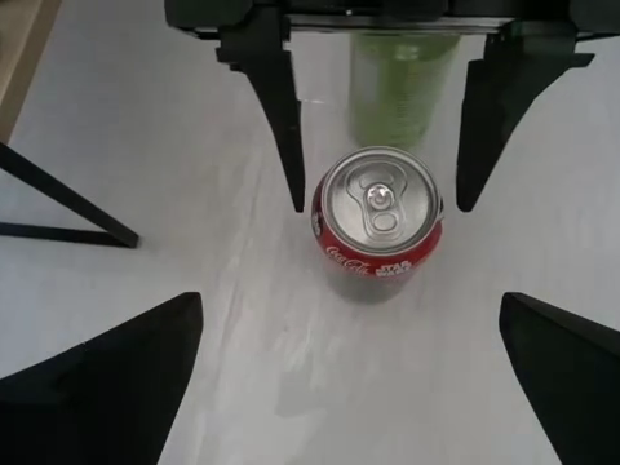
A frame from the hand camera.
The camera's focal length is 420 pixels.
- If I'm looking through this camera, how far away is the point at (x=200, y=384)? A rough figure will do.
- 29cm
- I want to know how far the point at (x=437, y=318) is from the camera. A rough figure will do.
- 29cm
- How far is the point at (x=200, y=384) located from the point at (x=590, y=94)? A rough figure will do.
- 37cm
